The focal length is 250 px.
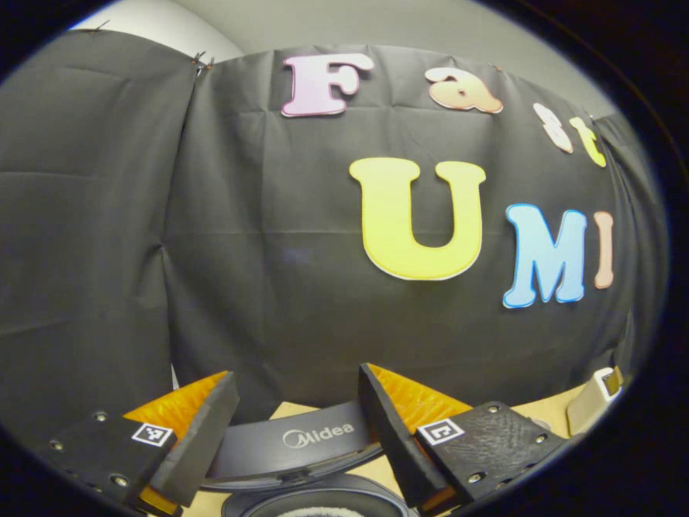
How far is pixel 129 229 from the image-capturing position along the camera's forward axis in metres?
0.459

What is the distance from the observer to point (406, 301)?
0.574m

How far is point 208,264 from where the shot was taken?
58.2cm

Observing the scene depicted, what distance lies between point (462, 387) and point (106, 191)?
1.155 meters

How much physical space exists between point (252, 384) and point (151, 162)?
0.811m

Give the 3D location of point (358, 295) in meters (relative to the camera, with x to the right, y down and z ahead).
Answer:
(0.034, 0.099, 0.579)

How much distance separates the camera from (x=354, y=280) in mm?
579

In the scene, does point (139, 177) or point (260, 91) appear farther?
point (260, 91)

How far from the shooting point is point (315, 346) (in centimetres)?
58.6

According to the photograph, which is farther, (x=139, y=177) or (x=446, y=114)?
(x=446, y=114)

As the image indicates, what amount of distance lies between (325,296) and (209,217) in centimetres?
38.4

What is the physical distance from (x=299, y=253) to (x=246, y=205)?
20.3 centimetres

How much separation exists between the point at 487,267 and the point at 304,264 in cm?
47.0

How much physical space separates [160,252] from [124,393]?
19.66 inches

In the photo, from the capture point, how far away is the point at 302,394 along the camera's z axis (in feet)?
1.956

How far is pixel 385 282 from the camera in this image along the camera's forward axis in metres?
0.576

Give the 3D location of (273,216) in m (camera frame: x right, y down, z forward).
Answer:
(-0.175, -0.120, 0.589)

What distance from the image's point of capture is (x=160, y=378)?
503 mm

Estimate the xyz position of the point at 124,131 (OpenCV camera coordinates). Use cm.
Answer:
(-58.6, -42.2, 38.9)

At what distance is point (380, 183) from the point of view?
22.62 inches
